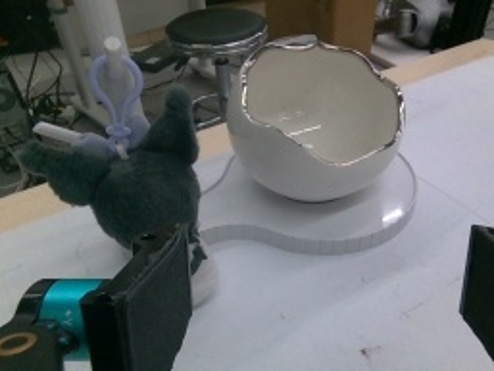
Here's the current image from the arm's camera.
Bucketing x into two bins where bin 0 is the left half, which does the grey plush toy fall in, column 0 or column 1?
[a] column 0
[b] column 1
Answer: [a]
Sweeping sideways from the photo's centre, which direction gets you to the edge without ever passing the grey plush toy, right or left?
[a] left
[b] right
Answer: [b]
